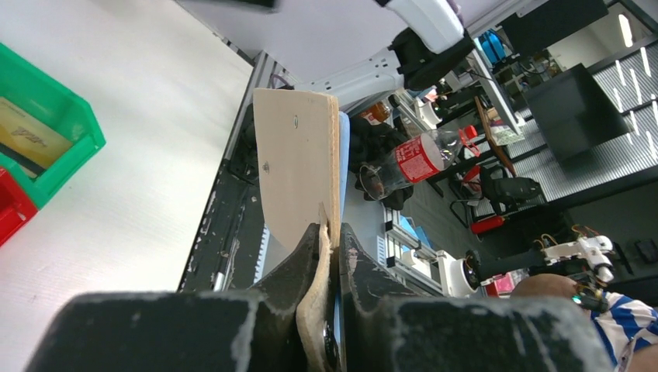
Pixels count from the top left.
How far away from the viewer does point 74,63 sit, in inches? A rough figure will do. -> ~19 inches.
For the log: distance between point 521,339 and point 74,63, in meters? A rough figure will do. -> ~0.64 meters.
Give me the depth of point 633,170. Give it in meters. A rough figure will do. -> ~3.44 meters.
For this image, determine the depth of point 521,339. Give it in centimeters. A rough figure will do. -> ~3 centimeters.
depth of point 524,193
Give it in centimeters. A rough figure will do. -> ~369 centimeters.
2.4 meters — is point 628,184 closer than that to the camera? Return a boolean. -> False
